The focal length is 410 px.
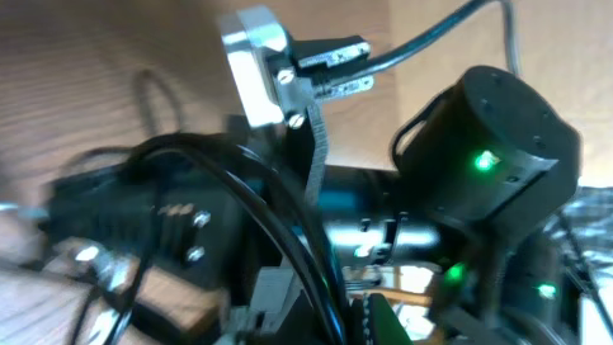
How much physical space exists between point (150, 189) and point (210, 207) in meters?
0.026

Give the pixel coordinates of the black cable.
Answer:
[314,279]

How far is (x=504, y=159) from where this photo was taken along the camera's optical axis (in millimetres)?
156

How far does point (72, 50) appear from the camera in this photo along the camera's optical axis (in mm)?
317

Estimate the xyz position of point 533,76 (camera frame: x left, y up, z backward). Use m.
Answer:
(-0.412, 0.174, -0.709)

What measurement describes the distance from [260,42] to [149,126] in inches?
10.09

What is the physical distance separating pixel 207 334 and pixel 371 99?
19.05 inches

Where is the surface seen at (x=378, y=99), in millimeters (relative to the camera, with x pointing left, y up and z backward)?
(-139, 139, -773)

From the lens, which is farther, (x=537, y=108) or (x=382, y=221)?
(x=382, y=221)

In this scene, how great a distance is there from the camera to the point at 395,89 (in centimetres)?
83.7

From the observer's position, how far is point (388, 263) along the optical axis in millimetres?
211

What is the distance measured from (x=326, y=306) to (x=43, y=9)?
1.041 feet

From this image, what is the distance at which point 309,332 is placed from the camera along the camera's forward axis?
0.074 meters

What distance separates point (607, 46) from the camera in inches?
25.06

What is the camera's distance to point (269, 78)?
0.154 meters

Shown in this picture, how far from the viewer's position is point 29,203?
0.301 m

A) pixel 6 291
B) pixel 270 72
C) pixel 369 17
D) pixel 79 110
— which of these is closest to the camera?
pixel 270 72

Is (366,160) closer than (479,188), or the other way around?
(479,188)
